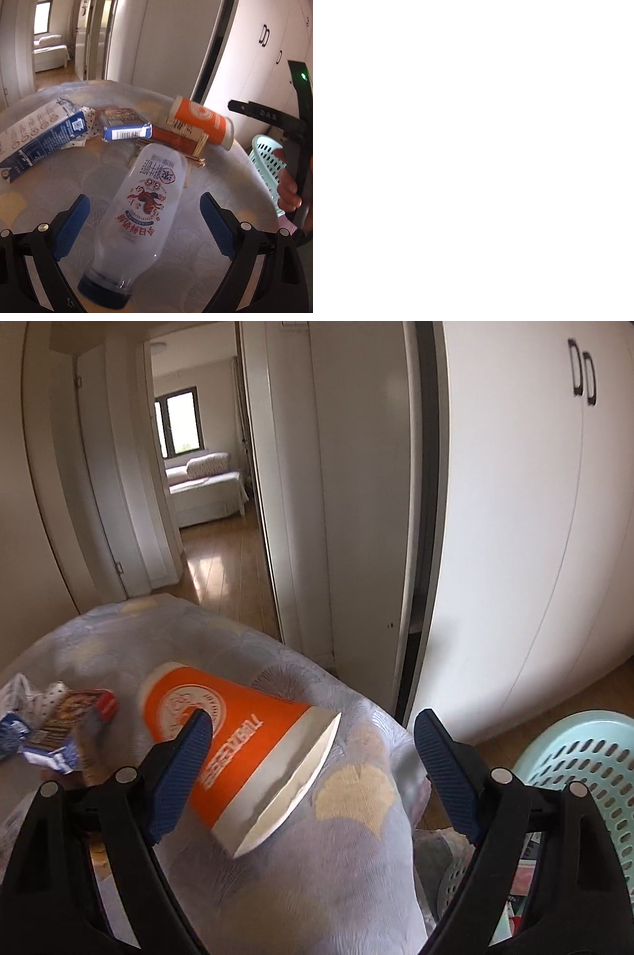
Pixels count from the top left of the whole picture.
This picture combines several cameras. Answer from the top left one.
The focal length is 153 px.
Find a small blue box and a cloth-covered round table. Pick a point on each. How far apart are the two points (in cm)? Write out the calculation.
Small blue box: pixel (126, 127), depth ≈ 16.7 cm
Cloth-covered round table: pixel (21, 201), depth ≈ 12.2 cm
Offset across the image ≈ 14.2 cm
Depth offset = 16.7 − 12.2 = 4.5 cm
Straight-line distance = √(offset across the image² + depth offset²) = √(14.2² + 4.5²) = 14.9 cm
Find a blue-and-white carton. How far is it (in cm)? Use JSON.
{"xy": [38, 139], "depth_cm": 13.9}
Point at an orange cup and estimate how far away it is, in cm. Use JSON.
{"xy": [202, 121], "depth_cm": 22.5}
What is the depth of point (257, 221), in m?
0.16
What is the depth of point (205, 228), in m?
0.15
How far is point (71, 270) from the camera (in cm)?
9.3
